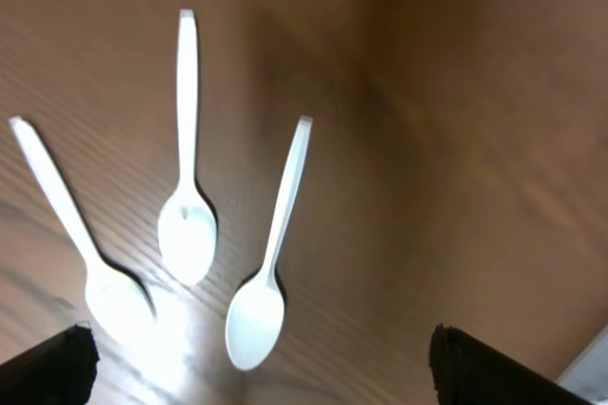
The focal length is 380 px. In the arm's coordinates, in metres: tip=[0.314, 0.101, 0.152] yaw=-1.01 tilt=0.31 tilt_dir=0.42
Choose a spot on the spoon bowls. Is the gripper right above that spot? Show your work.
Spoon bowls: pixel (113, 299)
Going straight down, the gripper lands at: (247, 227)
Offset right in the image ≈ -0.090 m
Offset up in the image ≈ -0.050 m
Image right, in the arm's axes = (cos(yaw), sin(yaw)) = (cos(-1.01), sin(-1.01)) = (0.532, -0.847)
Image up, in the arm's axes = (-sin(yaw), cos(yaw)) = (0.847, 0.532)
Move = offset right · image right + offset up · image up = -0.090 · (0.532, -0.847) + (-0.050) · (0.847, 0.532) = (-0.090, 0.050) m
Target = tip + move = (0.314, 0.101) + (-0.090, 0.050) = (0.224, 0.151) m
Distance to move = √((-0.090)² + 0.050²) = 0.103 m
Lined up (within 0.02 m)? 0.103 ≥ 0.02, so no
